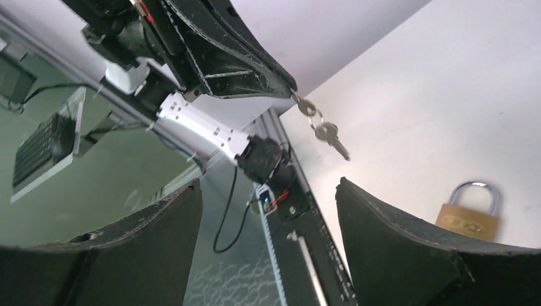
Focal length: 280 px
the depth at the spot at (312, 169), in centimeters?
62.1 centimeters.
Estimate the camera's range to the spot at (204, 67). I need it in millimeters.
235 millimeters.
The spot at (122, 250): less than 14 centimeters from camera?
Yes.
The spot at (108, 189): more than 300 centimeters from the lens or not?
No.
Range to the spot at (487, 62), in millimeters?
507 millimeters.
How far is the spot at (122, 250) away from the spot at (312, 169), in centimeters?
56.9 centimeters.
